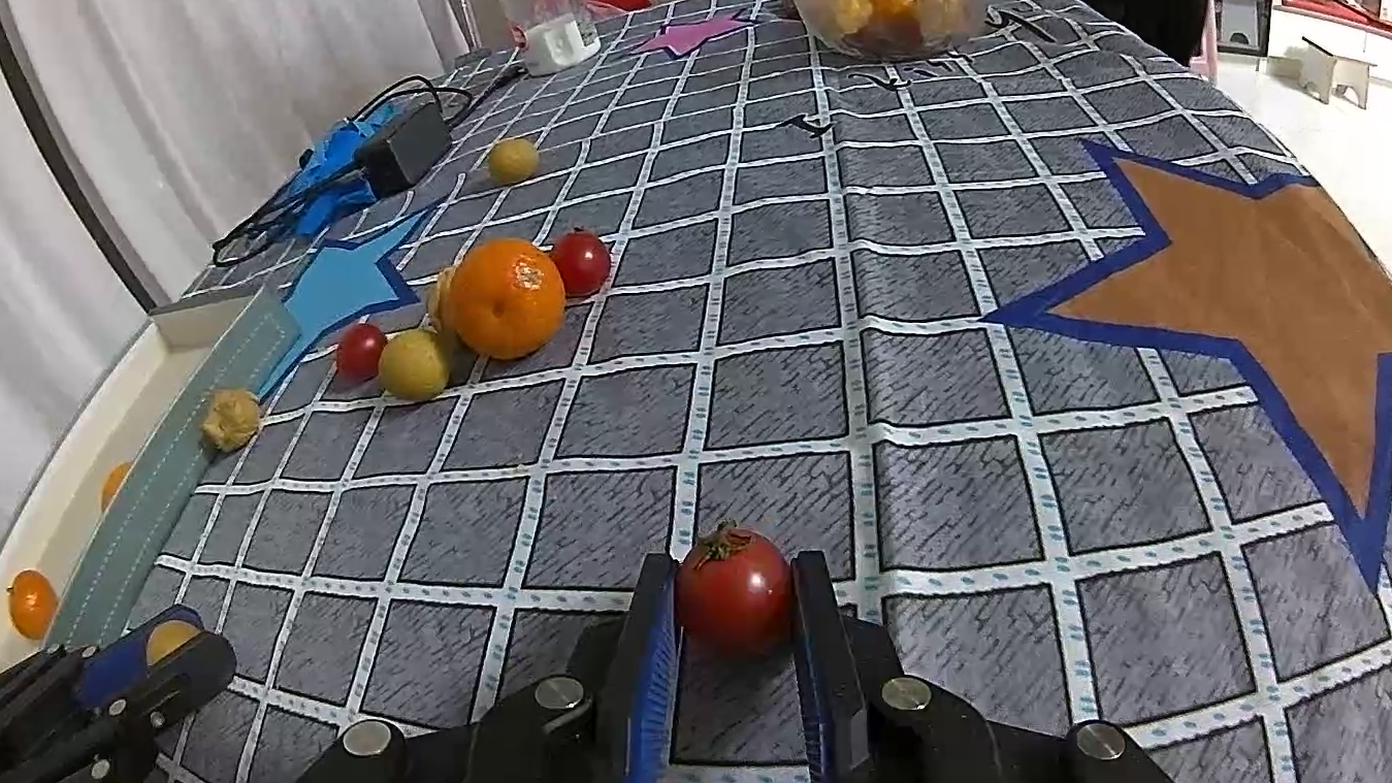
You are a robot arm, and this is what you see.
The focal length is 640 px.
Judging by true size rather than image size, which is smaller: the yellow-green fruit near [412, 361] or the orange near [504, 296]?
yellow-green fruit
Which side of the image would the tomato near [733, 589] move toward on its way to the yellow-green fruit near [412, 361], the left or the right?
left
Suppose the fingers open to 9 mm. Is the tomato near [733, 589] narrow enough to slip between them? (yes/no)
No.
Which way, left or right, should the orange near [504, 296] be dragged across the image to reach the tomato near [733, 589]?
right
